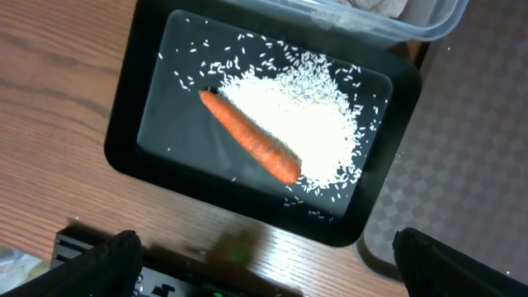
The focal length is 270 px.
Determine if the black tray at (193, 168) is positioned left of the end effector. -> Yes
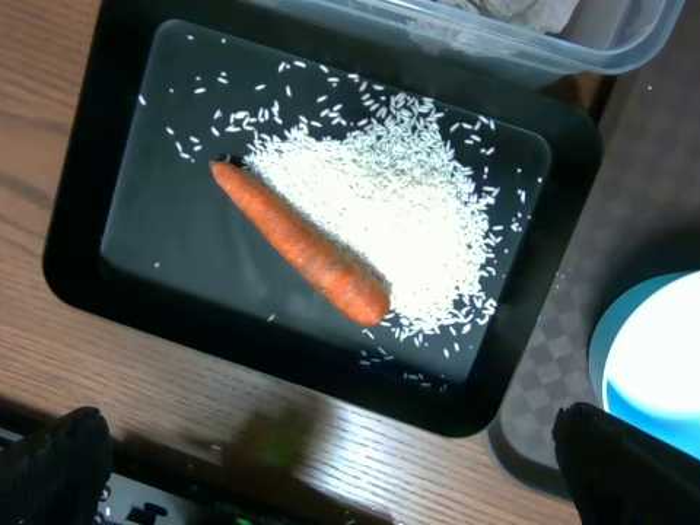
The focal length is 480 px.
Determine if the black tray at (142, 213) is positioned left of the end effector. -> Yes
